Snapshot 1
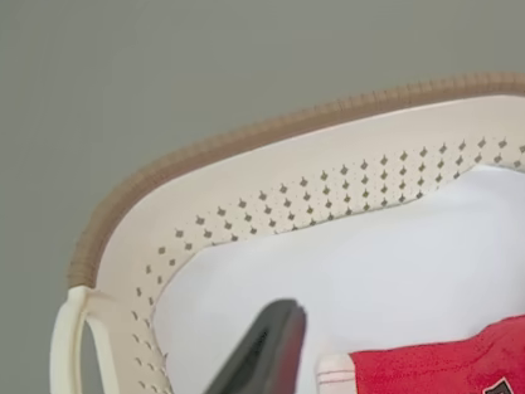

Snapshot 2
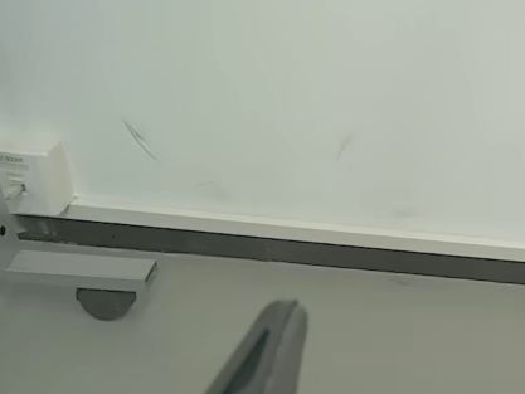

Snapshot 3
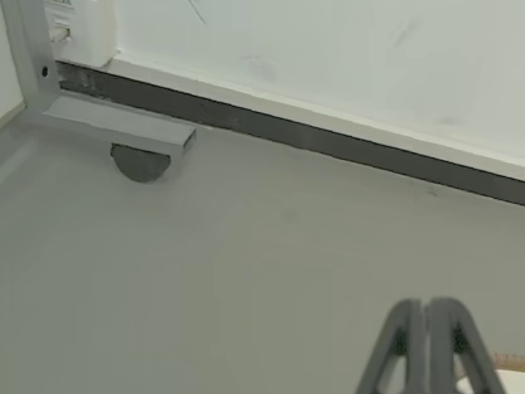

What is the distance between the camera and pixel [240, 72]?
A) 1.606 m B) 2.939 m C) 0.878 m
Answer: C
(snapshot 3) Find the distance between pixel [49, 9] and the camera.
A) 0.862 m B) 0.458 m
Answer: A
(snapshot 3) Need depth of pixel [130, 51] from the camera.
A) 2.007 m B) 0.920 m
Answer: B
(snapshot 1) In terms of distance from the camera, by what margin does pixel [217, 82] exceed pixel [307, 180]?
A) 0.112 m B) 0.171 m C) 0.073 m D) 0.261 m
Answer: B
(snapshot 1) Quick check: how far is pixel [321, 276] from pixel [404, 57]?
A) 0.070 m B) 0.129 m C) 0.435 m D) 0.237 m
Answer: D
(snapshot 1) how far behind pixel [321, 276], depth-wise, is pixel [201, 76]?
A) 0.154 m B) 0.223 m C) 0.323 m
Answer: A
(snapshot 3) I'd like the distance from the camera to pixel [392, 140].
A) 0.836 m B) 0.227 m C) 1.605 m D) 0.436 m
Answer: A
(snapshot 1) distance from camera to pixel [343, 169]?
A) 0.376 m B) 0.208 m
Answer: A
